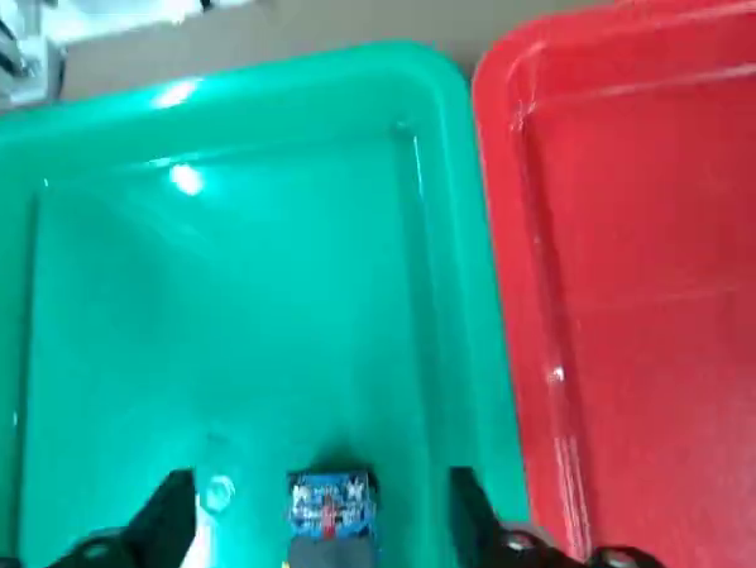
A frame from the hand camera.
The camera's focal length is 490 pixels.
Where is the green tray seen at <226, 291> vertically relative to where my hand is pointing, in the wrist camera image? Answer in a sentence. Go 5.1 centimeters up.
Estimate how far the green tray seen at <226, 291> sits to the left or right of the gripper tips. Reply in plain English. 5.4 centimeters left to line up with the green tray seen at <226, 291>.
Tell me how much farther the gripper must advance to line up with the green tray seen at <226, 291>. Tell me briefly. Around 9.2 centimeters forward.
